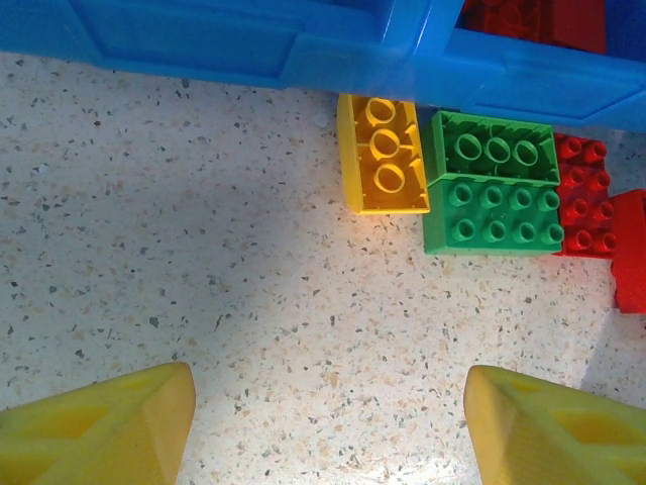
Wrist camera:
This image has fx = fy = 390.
Query: If we want the small green brick near (478, 217) and the yellow lego near (380, 147) less likely to touch, which way should the small green brick near (478, 217) be nudged sideways in the picture, left or right?
Result: right
Query: Trading the positions of the yellow lego near (380, 147) and the small green brick near (478, 217), which of them, the yellow lego near (380, 147) or the small green brick near (478, 217), moves to the left?
Result: the small green brick
